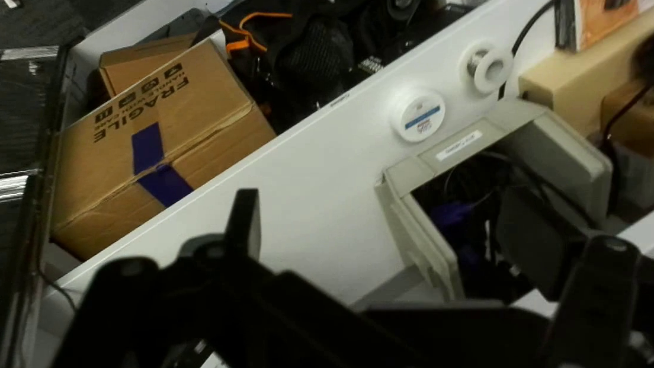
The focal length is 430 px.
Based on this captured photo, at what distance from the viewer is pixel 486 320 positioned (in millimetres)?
93

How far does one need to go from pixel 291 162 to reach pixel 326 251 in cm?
14.9

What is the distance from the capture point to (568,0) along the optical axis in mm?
528

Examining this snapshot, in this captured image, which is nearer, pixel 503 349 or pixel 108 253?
pixel 503 349

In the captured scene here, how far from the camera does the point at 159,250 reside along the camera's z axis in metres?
0.501

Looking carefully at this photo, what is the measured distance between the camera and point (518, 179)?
598mm

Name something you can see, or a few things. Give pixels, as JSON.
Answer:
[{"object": "brown box", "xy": [167, 144]}]

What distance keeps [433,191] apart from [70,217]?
48.2cm

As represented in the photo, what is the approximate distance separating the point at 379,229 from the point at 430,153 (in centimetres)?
12.8

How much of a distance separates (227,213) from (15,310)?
235 mm

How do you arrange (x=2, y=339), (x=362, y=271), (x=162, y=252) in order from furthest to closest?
(x=362, y=271), (x=162, y=252), (x=2, y=339)

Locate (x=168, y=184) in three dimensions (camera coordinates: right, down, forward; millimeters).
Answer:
(-211, 0, 571)

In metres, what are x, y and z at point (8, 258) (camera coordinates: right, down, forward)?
(-0.360, 0.085, 0.478)

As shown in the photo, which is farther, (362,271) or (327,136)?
(362,271)

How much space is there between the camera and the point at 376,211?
23.36 inches

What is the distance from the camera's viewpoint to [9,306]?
42.6cm

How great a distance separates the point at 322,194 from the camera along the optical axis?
545 millimetres

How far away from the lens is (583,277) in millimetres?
96
